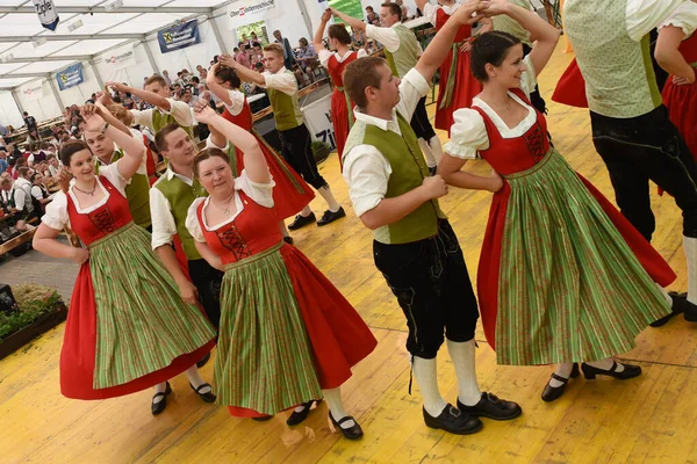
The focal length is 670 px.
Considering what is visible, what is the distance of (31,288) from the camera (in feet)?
17.7

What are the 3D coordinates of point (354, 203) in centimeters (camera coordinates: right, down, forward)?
(2, -8, 196)

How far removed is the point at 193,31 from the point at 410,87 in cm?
1489

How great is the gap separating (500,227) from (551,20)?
806 centimetres

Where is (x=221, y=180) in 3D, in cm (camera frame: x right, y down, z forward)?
(-45, -18, 239)

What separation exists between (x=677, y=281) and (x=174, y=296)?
6.99 ft

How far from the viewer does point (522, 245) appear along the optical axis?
2125 mm

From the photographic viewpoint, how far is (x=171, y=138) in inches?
110

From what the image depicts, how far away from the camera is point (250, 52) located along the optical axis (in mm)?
12992

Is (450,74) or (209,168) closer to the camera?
(209,168)

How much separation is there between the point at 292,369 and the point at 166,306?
0.78 m

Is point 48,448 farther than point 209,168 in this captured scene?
Yes

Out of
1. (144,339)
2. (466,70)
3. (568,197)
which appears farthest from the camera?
(466,70)

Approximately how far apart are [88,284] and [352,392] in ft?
4.16

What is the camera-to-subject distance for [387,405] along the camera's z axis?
266cm

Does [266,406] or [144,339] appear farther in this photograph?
[144,339]

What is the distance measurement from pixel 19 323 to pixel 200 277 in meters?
2.59

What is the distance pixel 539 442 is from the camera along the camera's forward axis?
7.04 ft

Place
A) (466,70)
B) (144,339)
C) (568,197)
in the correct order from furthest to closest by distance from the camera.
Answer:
(466,70) > (144,339) > (568,197)

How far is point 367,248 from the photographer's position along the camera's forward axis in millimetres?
4344

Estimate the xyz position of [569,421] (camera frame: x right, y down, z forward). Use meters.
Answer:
(0.72, 0.62, 2.19)

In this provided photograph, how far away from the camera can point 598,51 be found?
7.26ft

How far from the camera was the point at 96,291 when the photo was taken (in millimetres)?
2967
